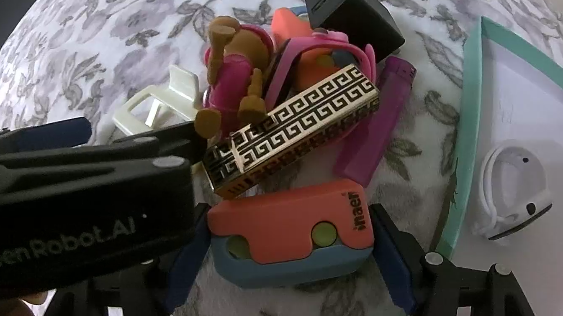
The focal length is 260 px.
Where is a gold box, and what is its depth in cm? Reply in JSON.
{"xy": [315, 116], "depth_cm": 10.3}
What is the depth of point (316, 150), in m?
0.13
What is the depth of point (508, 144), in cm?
10.2
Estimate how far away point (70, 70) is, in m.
0.19
